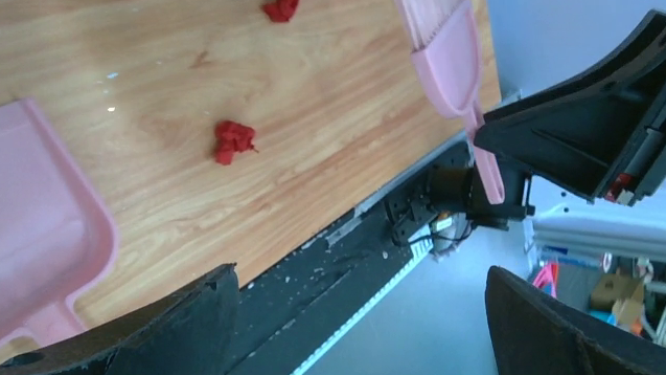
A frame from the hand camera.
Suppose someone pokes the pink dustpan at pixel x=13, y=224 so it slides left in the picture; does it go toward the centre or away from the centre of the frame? Away from the centre.
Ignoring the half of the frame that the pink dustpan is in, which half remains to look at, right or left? Right.
